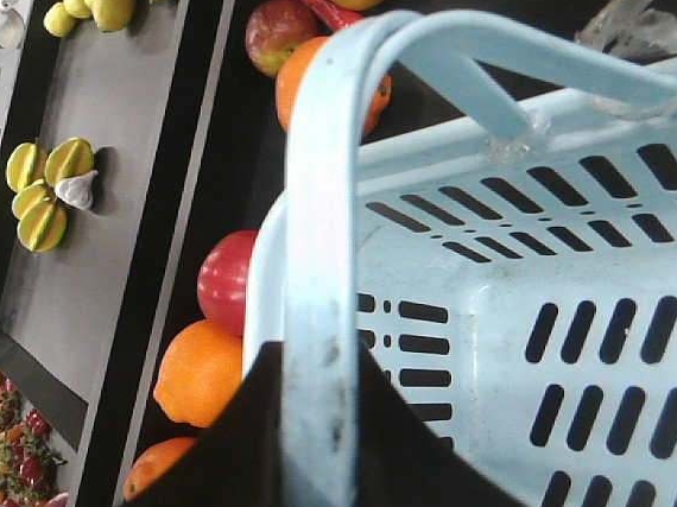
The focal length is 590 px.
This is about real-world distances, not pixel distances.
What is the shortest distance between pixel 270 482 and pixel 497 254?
0.254 metres

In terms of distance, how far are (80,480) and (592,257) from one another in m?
0.588

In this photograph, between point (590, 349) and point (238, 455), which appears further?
point (590, 349)

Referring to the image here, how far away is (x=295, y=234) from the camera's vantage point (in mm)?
92

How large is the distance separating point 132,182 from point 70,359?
28.9 centimetres

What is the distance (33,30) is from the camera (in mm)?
1147

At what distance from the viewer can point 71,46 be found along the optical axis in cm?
113.3

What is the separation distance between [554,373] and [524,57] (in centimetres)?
21.5

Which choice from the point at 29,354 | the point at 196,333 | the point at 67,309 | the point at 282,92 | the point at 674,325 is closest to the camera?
the point at 674,325

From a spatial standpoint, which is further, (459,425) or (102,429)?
(102,429)

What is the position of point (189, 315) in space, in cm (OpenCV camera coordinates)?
(-15.0, 6.2, 59.0)

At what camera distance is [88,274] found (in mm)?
898

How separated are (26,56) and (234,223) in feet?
2.687

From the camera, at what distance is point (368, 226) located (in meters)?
0.263

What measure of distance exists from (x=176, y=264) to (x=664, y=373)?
0.434 metres

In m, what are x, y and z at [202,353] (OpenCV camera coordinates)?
(-0.119, 0.087, 0.515)

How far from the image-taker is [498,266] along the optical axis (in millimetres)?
316

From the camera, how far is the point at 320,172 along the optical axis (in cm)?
9.1

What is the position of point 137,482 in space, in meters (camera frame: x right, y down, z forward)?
(-0.178, 0.202, 0.526)

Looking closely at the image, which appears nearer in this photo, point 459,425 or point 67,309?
point 459,425

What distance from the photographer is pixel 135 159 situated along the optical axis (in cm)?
84.4

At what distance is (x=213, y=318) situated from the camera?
503mm

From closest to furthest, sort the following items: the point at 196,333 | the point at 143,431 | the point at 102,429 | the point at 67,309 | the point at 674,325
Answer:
the point at 674,325
the point at 196,333
the point at 143,431
the point at 102,429
the point at 67,309
